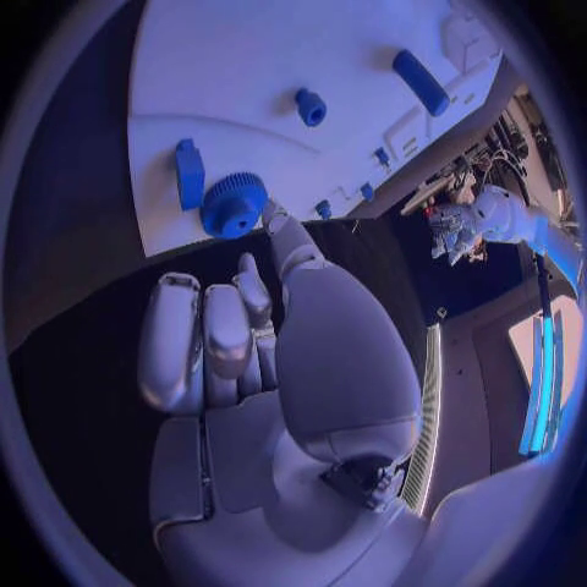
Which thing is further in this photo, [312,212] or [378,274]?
[378,274]

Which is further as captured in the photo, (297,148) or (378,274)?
(378,274)

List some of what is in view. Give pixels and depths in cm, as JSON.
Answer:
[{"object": "blue block", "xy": [188, 174], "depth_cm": 6.0}, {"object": "blue gear", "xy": [235, 204], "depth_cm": 11.2}]

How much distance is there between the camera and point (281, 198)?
17.0 cm

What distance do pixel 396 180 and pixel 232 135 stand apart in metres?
0.387

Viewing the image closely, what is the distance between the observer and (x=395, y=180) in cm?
29.9

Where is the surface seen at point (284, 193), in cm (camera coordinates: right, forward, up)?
(-0.5, 16.5, 8.5)

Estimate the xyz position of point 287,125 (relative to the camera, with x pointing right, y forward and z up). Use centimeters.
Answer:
(-0.1, 7.8, 7.9)

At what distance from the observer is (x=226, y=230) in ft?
0.409

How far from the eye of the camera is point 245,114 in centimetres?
6.0

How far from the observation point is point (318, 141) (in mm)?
103

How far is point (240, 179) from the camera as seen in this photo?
4.25 inches

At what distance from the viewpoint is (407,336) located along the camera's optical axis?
133.0 centimetres

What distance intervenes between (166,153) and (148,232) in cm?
6.1

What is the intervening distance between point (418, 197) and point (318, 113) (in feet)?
5.269

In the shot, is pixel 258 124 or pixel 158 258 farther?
pixel 158 258

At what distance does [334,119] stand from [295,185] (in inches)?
3.00

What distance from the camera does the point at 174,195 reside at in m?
0.088
